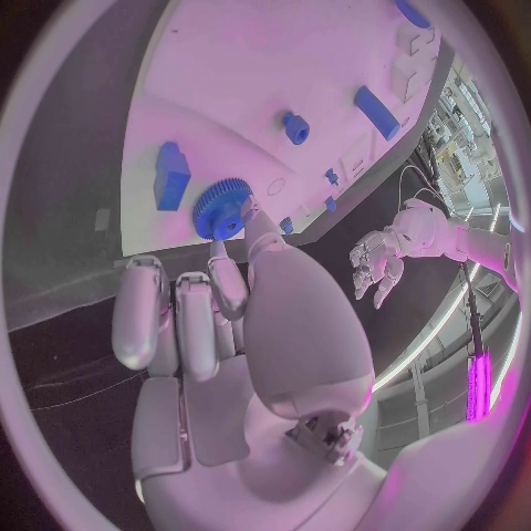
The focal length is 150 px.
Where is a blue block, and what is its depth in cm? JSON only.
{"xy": [172, 176], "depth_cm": 5.6}
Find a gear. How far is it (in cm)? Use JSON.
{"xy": [221, 211], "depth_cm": 11.6}
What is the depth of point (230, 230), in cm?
13.6
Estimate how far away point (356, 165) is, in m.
0.202
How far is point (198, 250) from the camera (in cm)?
19.4
